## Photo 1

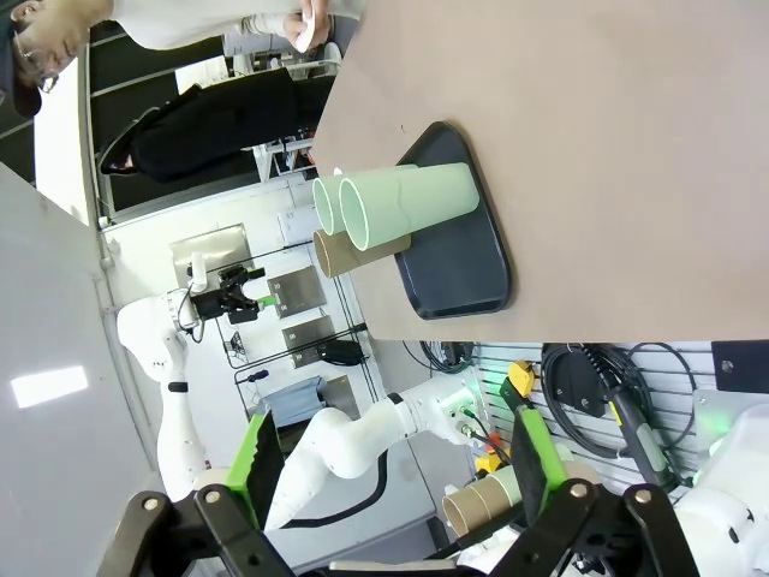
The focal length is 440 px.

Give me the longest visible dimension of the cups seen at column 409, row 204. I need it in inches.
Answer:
6.6 inches.
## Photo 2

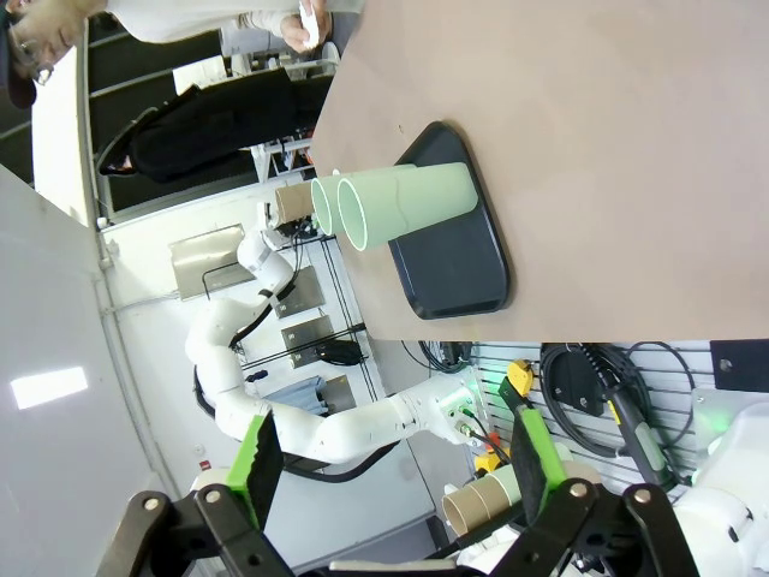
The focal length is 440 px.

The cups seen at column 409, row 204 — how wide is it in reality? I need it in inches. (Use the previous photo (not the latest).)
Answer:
2.8 inches.
